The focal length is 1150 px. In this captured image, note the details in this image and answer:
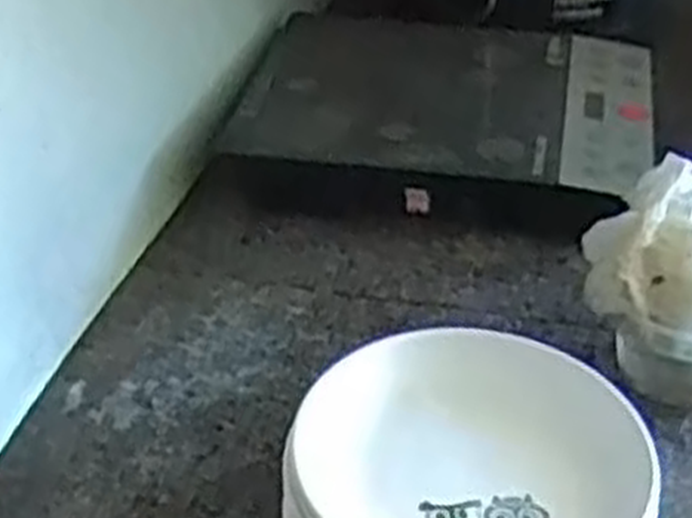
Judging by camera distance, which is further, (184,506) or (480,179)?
(480,179)

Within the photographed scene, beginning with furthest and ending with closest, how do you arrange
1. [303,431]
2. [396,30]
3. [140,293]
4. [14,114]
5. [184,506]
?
[396,30], [140,293], [14,114], [184,506], [303,431]

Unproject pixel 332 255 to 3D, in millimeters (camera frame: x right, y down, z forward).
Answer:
(-11, -3, 957)

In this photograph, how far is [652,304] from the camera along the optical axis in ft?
2.469

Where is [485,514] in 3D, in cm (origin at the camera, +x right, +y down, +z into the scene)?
(7.6, 13.9, 62.2)

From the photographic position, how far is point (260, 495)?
739mm

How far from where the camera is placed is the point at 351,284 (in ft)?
2.999

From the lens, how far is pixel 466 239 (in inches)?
37.67

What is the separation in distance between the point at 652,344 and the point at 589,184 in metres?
0.199

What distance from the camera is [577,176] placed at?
931 mm

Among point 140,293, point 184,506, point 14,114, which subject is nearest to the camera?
point 184,506

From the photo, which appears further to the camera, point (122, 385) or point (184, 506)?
point (122, 385)

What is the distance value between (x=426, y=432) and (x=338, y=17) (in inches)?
24.89

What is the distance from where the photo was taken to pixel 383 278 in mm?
908

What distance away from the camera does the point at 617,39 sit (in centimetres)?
114.9

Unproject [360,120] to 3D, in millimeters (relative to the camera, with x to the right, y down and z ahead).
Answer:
(13, -118, 985)

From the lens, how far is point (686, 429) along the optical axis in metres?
0.776

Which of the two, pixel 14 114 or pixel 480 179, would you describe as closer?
pixel 14 114

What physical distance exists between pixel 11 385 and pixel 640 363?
1.431 feet

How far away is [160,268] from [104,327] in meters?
0.081

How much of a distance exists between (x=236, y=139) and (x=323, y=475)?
16.76 inches

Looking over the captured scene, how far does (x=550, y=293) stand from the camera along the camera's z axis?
2.976 feet

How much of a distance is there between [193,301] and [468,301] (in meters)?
0.216
